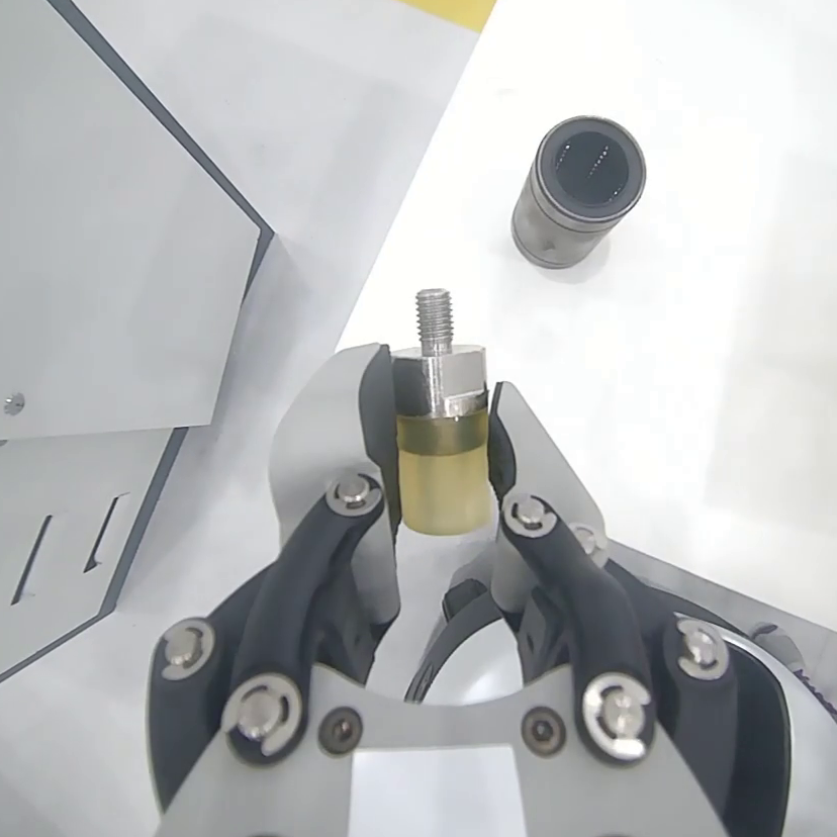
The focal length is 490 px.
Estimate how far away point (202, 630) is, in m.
0.071
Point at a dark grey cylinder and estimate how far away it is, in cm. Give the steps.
Location: (584, 180)
Edge pixels: (535, 155), (612, 228)
Apparent size = sqrt((612 - 535)^2 + (228 - 155)^2) = 106 px
Actual size ≈ 4.8 cm
Distance = focal length * actual size / apparent size = 490 * 4.8 / 106 = 22.2 cm
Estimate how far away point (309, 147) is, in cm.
89.5
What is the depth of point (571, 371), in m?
0.282
